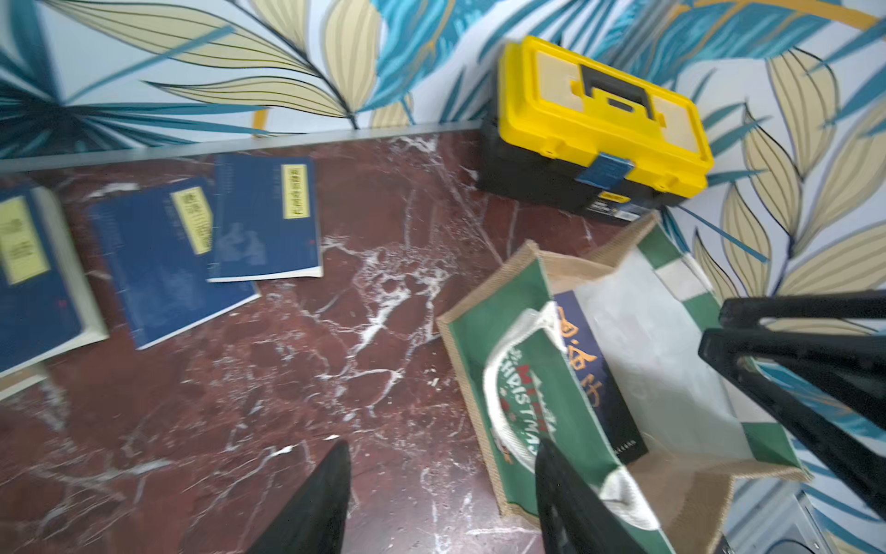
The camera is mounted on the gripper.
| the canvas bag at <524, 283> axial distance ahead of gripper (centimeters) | 18.1 |
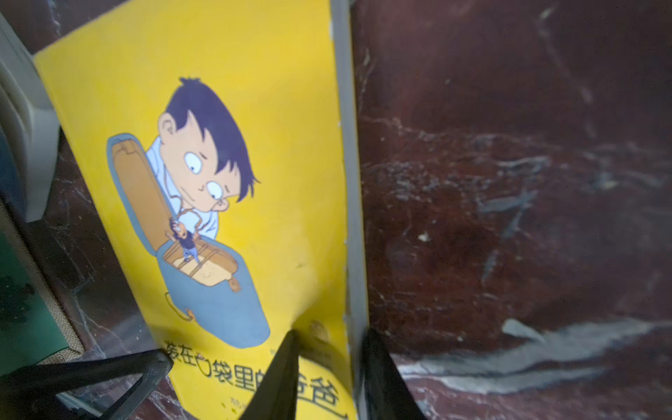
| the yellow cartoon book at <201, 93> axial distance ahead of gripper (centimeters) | 1.9 |
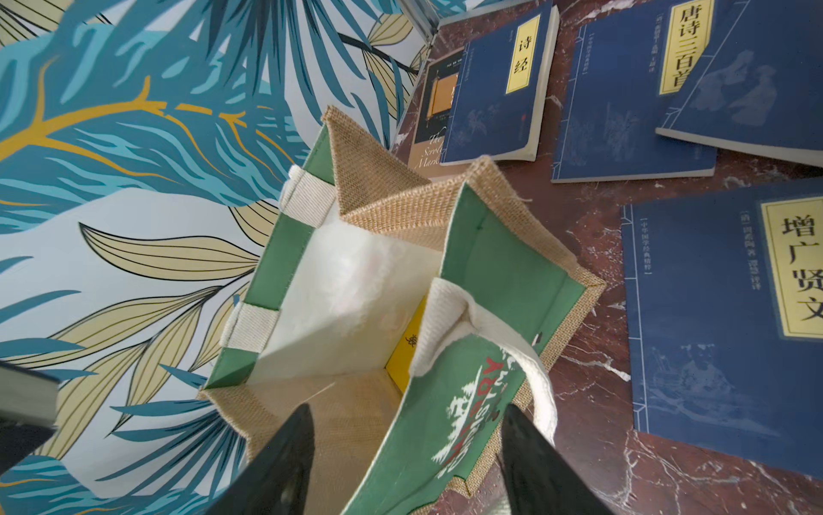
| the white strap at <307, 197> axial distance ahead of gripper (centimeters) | 16.3 |
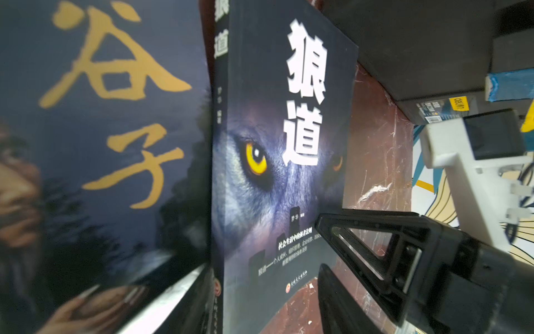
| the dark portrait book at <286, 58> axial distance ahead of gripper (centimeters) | 7.0 |
